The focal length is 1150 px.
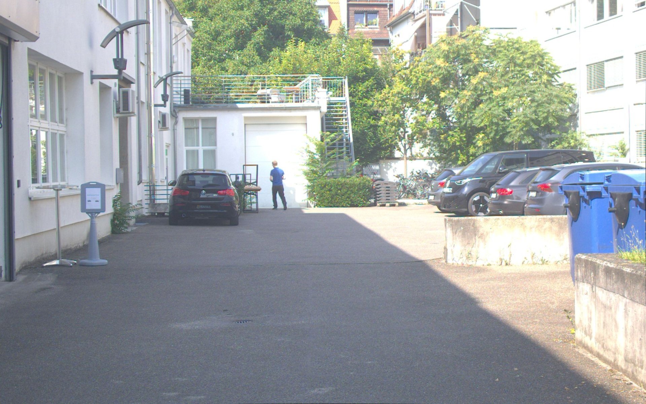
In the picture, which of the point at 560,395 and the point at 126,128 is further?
the point at 126,128

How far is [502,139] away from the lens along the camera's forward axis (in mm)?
51067

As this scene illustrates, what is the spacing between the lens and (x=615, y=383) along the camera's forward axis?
781 centimetres

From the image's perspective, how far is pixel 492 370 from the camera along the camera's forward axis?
8.44 meters

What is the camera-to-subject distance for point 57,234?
686 inches

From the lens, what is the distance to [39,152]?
16.3 meters

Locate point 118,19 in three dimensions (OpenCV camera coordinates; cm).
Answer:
(-427, -375, 2435)

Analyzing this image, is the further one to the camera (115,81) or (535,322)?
(115,81)

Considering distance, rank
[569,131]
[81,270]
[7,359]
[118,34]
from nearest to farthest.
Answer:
[7,359], [81,270], [118,34], [569,131]

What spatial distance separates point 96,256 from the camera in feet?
63.8

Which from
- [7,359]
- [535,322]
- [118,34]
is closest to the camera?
[7,359]

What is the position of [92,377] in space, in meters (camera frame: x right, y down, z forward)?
(-1.71, 1.34, 8.63)

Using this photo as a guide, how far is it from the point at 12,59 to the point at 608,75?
3887cm

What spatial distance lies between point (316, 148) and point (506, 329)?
35.1 metres

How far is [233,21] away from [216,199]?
48829mm

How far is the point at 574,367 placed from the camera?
27.7 ft

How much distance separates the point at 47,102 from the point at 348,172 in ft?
108

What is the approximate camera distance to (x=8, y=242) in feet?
50.2

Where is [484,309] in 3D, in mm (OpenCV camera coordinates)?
(1699, 1150, 11981)

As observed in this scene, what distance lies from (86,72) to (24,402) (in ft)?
43.3

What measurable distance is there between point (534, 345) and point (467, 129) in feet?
140

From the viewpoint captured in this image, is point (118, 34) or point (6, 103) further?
point (118, 34)

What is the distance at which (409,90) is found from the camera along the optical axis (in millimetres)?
51025
